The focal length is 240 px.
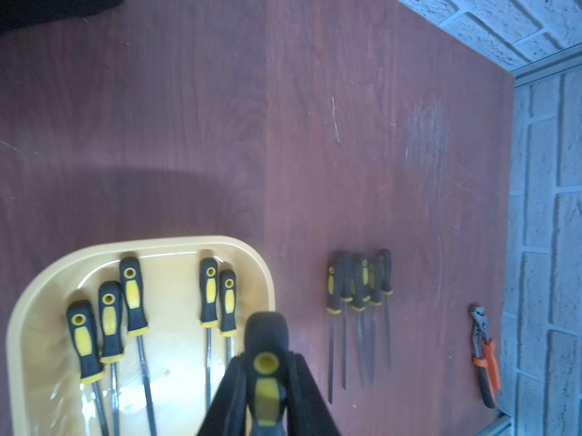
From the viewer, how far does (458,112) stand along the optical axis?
0.468m

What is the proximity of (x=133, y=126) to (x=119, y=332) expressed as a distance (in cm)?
16.4

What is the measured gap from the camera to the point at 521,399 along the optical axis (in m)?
0.591

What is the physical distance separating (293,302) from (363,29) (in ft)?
1.149

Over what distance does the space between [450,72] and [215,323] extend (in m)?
0.529

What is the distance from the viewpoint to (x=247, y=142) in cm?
25.7

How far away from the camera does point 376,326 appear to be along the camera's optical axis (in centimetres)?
36.4

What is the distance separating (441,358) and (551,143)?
489 millimetres

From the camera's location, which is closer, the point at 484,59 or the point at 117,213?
the point at 117,213

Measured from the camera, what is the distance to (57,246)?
0.574ft

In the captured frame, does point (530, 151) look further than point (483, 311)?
Yes

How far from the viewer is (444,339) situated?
18.08 inches

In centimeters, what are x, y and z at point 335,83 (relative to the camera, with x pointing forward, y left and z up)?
(31.8, -5.4, 15.9)

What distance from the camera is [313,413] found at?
6.3 cm

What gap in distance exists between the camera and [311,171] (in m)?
0.300

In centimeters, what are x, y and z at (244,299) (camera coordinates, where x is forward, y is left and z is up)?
(24.2, 4.7, -7.7)

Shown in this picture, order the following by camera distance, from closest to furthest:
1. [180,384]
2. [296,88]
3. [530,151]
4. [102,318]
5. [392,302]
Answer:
[102,318] < [180,384] < [296,88] < [392,302] < [530,151]
